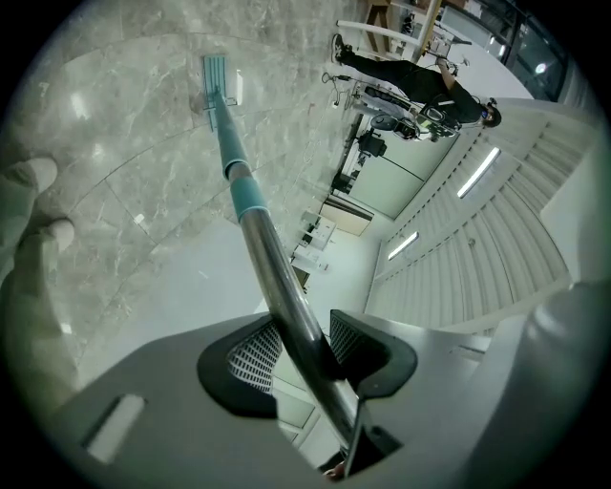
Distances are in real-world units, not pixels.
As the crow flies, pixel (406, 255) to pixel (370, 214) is 2.11 meters.
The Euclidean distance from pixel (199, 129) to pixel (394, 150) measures 4.62 meters.
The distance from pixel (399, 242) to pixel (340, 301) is 2.75 meters.
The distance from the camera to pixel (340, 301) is 3.94 meters.
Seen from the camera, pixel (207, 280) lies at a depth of 0.65 meters.
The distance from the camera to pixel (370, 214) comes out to 4.94 meters.
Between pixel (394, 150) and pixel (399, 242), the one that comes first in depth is pixel (394, 150).
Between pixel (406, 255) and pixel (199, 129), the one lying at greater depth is pixel (406, 255).
